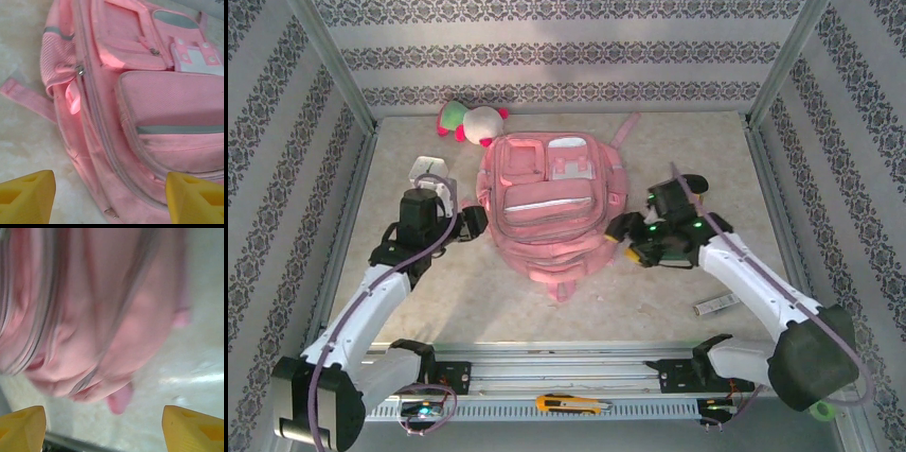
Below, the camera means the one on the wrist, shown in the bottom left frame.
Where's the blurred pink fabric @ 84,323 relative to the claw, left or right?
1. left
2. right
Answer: 1
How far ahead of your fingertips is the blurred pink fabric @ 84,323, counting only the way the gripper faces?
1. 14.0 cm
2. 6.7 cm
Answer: 2
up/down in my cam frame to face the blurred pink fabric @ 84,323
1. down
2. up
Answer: 2
